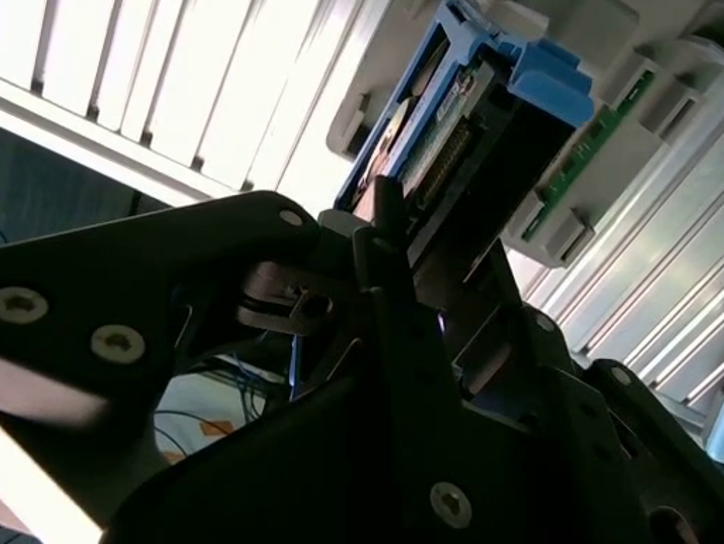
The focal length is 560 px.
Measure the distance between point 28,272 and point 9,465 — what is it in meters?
0.025

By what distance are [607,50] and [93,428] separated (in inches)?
9.25

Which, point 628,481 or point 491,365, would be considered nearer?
point 628,481

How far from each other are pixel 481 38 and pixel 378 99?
240 millimetres

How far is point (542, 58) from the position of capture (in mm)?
117

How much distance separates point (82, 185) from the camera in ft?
4.410

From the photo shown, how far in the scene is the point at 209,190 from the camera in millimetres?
432

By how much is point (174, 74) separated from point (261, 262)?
33.6 cm

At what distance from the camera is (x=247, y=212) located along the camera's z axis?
0.354 feet

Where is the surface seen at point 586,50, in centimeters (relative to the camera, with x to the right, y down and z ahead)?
(9.3, -9.2, 22.7)

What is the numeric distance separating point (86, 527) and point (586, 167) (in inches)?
14.35

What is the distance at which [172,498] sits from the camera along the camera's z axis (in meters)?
0.062

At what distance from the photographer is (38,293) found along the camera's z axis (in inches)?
2.93

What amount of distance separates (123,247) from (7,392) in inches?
1.07

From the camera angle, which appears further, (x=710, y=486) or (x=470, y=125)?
(x=470, y=125)

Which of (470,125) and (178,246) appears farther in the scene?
(470,125)

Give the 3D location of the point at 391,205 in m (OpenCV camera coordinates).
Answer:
(0.007, -0.016, 0.135)

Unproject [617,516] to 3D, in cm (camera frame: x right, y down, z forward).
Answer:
(3.5, 3.3, 7.4)

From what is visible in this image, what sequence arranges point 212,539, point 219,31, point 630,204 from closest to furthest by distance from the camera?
point 212,539, point 219,31, point 630,204

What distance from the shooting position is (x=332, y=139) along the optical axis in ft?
1.298

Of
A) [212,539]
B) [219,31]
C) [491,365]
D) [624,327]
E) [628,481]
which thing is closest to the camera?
[212,539]

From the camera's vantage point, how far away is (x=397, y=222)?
0.128 metres

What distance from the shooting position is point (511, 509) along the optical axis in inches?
2.91
